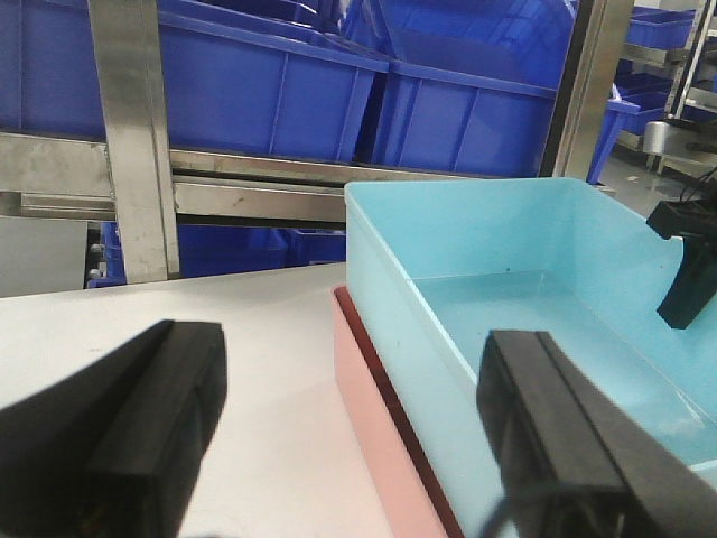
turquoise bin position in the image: (x=504, y=248)
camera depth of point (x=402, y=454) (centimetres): 34.2
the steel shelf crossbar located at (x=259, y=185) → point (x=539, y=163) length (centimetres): 45.9
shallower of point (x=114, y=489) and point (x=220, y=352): point (x=114, y=489)
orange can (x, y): no orange can visible
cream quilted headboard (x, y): cream quilted headboard not visible
